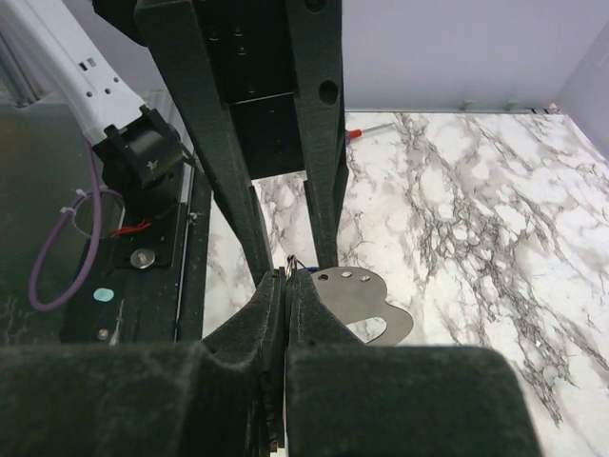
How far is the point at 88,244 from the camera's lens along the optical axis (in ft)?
1.577

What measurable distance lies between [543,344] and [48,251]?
0.626 m

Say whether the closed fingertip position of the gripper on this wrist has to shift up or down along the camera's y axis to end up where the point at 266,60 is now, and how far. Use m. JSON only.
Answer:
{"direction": "up", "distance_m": 0.088}

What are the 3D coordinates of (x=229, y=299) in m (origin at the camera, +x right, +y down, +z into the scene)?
(-0.094, 0.082, 0.451)

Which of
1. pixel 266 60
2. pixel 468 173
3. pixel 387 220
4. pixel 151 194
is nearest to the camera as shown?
pixel 266 60

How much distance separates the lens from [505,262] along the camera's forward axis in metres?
0.516

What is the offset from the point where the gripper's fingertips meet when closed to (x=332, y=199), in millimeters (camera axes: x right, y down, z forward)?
(16, -32, 4)

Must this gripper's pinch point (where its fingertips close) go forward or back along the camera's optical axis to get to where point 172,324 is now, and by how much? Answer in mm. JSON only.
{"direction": "forward", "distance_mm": 280}

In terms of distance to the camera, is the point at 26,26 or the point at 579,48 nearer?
the point at 26,26

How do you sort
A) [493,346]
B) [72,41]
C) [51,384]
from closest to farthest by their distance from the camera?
1. [51,384]
2. [72,41]
3. [493,346]

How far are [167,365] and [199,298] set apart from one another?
445mm

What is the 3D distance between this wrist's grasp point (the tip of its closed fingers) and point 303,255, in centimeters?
35.0

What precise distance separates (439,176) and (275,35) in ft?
1.717

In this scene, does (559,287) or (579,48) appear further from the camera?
(579,48)

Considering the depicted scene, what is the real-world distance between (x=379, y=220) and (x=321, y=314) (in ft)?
1.518

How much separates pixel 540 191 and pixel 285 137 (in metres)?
0.587

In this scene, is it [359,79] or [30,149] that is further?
[359,79]

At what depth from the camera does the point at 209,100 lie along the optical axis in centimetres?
14.2

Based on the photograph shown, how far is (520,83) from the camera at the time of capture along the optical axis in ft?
2.506

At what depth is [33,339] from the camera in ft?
1.319

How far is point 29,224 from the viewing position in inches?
19.39

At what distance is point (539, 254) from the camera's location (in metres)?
0.529

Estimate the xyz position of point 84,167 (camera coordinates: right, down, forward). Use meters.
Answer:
(-0.340, -0.098, 0.562)

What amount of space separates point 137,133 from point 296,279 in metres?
0.356

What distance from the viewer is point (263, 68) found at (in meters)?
0.151

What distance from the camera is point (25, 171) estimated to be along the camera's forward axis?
0.548 metres

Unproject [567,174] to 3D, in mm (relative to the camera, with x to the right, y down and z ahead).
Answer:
(453, -98, 642)
